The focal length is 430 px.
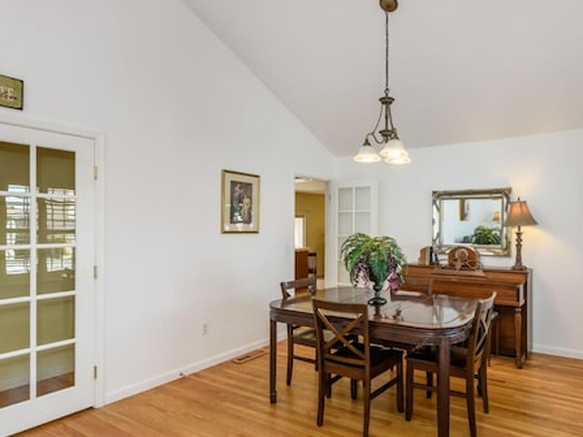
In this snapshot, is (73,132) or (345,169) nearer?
(73,132)

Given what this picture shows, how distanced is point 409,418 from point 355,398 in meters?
0.51

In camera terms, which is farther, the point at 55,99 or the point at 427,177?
the point at 427,177

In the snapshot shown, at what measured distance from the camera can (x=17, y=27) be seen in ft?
9.48

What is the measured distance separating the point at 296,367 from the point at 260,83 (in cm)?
303

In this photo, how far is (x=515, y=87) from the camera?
3.93 m

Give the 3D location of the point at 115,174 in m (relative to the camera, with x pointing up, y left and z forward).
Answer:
(0.34, 1.37, 3.40)

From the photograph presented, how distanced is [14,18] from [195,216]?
1980 mm

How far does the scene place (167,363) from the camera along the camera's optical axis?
12.5 feet

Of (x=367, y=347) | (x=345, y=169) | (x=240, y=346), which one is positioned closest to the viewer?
(x=367, y=347)

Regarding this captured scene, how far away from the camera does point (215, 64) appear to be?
169 inches

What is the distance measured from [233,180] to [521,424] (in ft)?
10.6

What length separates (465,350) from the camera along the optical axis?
2979 millimetres

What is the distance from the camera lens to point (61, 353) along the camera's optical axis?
3139 mm

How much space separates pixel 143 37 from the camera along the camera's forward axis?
11.9 ft

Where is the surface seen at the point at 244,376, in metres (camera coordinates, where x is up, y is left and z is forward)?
(-1.44, 0.43, 3.92)

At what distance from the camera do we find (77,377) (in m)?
3.20

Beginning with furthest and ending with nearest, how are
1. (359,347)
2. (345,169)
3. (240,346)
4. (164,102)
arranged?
(345,169), (240,346), (164,102), (359,347)

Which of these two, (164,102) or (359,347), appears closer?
(359,347)

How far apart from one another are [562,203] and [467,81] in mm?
1636

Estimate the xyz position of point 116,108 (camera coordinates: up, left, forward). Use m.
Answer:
(0.86, 1.37, 3.42)

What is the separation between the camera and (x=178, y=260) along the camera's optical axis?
12.9 feet

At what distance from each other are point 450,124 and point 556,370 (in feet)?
8.73
